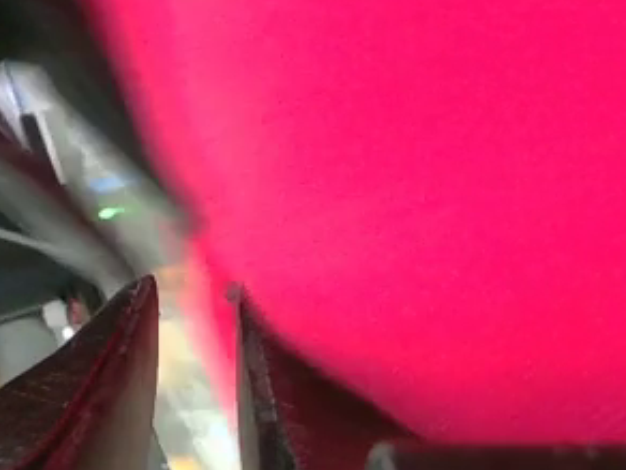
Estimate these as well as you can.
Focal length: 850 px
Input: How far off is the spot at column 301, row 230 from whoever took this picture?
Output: ~13.7 centimeters.
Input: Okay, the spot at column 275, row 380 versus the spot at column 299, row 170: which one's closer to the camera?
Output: The spot at column 275, row 380.
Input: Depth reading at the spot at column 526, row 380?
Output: ~11.2 centimeters.
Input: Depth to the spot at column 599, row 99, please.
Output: ~9.6 centimeters.
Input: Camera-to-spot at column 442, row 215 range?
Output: ~11.6 centimeters.
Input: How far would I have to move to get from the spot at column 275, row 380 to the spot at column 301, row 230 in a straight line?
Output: ~4.4 centimeters.
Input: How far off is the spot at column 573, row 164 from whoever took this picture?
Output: ~10.1 centimeters.
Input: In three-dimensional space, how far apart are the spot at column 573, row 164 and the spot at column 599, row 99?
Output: ~0.8 centimeters.
